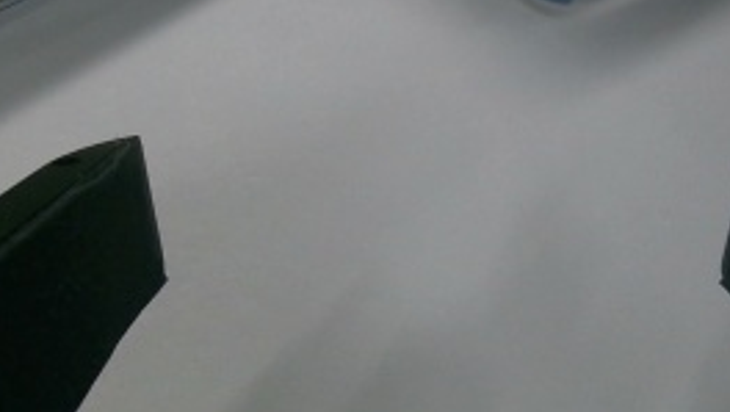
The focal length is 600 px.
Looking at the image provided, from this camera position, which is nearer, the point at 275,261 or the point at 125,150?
the point at 125,150

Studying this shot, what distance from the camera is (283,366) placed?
135mm

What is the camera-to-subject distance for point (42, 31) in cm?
19.6

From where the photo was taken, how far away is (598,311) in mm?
140

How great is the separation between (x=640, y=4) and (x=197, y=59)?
0.149m

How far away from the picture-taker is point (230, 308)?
0.143 metres

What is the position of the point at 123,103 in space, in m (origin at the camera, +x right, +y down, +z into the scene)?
(-0.071, -0.030, 0.179)

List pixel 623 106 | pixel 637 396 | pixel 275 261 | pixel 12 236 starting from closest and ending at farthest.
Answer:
pixel 12 236, pixel 637 396, pixel 275 261, pixel 623 106

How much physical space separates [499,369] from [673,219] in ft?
0.206

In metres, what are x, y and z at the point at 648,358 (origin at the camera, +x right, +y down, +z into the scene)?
(0.064, 0.034, 0.133)

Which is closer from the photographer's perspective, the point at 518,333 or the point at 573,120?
the point at 518,333

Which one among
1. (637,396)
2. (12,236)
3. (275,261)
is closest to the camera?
(12,236)

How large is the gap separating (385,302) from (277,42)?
9.5 centimetres

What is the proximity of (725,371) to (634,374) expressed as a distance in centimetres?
2.1

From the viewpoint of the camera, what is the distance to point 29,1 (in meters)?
0.204

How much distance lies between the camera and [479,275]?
146mm

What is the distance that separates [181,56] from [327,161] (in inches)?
2.48

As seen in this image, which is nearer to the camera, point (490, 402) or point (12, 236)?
point (12, 236)

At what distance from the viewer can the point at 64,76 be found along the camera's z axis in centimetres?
18.6

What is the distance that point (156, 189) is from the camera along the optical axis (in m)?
0.162

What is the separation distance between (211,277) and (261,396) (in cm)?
3.2

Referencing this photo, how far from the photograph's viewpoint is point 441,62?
7.28 inches

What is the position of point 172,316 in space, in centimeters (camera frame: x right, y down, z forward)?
(-4.4, 2.5, 14.3)
